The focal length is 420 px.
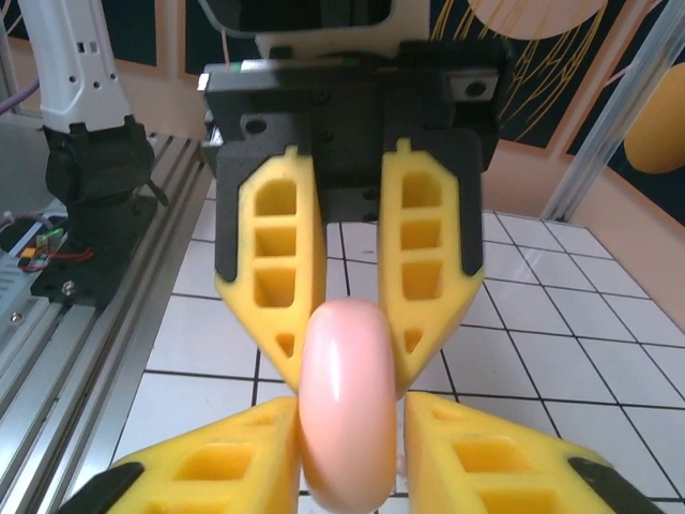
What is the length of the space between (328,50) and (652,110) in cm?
80.7

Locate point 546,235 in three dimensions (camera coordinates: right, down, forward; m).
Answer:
(0.368, -0.048, 0.758)

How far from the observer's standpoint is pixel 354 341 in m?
0.087

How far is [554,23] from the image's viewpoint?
2.189ft

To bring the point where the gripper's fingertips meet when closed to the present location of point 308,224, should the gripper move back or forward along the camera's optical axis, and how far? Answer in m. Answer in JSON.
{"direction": "forward", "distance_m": 0.019}

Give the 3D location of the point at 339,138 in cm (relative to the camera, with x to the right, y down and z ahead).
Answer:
(-0.1, -4.0, 13.7)

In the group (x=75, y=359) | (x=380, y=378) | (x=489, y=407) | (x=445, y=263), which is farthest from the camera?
(x=489, y=407)

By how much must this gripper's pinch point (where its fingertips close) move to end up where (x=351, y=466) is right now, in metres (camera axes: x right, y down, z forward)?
(0.000, 0.004, -0.014)

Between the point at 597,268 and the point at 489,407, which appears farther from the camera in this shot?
the point at 597,268

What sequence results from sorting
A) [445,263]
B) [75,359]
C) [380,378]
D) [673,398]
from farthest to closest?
[673,398] > [75,359] > [445,263] > [380,378]

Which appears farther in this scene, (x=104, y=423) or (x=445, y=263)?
(x=104, y=423)

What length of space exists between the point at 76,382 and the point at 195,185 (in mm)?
354

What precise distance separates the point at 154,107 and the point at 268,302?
70.3 cm

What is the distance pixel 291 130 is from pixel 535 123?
0.774 m

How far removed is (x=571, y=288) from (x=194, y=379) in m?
0.546

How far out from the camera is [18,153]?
1.959ft

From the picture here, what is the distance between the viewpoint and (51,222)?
1.629 feet

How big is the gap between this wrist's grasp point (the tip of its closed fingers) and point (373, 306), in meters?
0.025

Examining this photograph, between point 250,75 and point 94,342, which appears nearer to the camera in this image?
point 250,75

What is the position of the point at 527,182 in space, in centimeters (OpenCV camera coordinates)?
(36.8, -15.7, 83.8)

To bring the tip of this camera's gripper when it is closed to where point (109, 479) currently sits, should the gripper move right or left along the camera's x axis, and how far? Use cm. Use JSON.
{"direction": "left", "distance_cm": 3.6}

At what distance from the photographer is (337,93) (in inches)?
4.85

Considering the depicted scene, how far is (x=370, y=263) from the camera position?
57.0 cm

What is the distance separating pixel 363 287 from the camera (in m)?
0.528

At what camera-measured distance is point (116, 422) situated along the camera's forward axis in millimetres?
333

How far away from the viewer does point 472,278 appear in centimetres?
10.7

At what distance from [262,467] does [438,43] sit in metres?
0.126
